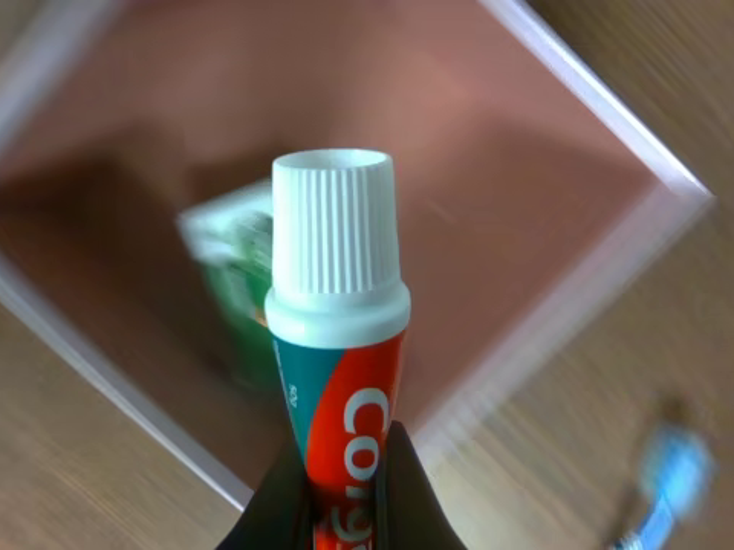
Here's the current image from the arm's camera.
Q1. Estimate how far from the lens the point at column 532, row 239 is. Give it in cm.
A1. 26.4 centimetres

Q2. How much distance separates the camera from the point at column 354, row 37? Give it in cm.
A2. 25.1 centimetres

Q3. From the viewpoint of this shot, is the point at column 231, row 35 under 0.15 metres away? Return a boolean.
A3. false

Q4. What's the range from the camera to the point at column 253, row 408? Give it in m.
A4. 0.243 metres

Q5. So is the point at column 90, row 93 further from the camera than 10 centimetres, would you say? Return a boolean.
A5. true

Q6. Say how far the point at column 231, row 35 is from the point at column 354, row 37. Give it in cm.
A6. 6.3 centimetres

